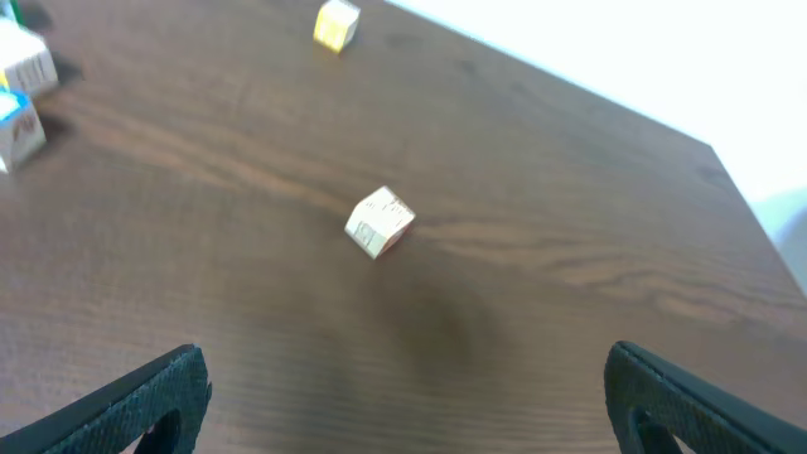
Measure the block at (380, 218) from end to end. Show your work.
Actual size ≈ 4.1 cm
Edge pixels: (357, 242), (400, 199)
Size in the image = √((400 − 357)² + (242 − 199)²) = 61 px
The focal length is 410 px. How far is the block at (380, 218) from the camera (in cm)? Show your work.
Distance = focal length × actual size ÷ size in the image = 410 × 4.1 ÷ 61 = 27.6 cm
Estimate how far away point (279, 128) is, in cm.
31.4
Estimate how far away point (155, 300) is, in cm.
21.2
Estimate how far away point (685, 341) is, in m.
0.363
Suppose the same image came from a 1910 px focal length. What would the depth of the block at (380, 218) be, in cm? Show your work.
Distance = focal length × actual size ÷ size in the image = 1910 × 4.1 ÷ 61 = 128.4 cm
